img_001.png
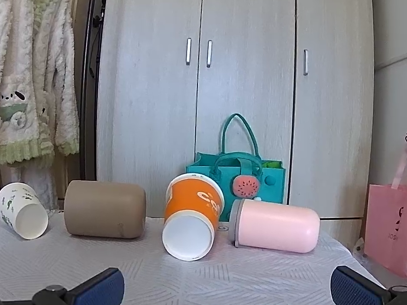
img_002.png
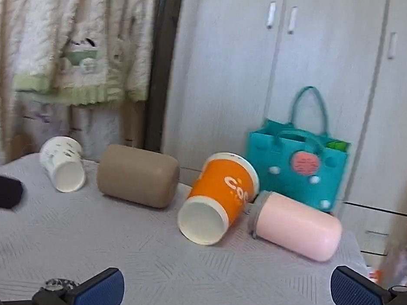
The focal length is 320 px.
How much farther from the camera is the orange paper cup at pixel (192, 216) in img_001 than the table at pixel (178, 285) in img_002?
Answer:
0.050m.
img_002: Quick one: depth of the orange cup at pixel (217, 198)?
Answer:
0.378m.
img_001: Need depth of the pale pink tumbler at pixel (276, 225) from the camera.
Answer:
0.404m.
